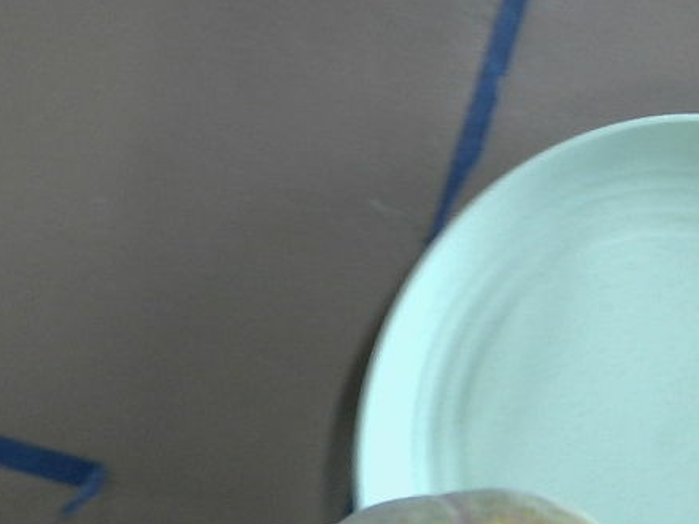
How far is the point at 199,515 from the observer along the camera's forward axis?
0.267 metres

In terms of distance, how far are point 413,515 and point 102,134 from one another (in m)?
0.189

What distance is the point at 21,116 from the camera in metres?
0.271

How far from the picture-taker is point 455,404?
10.15 inches

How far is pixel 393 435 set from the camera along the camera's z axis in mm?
248

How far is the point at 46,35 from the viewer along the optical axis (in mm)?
272

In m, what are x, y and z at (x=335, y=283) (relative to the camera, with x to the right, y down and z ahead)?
(-0.005, 0.008, 0.270)

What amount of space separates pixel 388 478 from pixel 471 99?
5.50 inches

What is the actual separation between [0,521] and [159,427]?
0.204 feet

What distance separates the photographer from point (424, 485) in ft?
0.836

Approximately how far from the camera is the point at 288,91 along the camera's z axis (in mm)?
272

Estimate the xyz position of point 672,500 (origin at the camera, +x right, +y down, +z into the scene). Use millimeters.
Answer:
(116, 86, 260)

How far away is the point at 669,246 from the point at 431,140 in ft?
0.315

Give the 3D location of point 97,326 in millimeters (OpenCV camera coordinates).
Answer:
(-89, 23, 269)

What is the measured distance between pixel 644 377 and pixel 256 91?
0.579ft

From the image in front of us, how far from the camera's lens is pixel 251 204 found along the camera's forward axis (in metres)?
0.271

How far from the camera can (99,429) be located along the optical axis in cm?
26.8

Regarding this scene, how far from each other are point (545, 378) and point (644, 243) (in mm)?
61
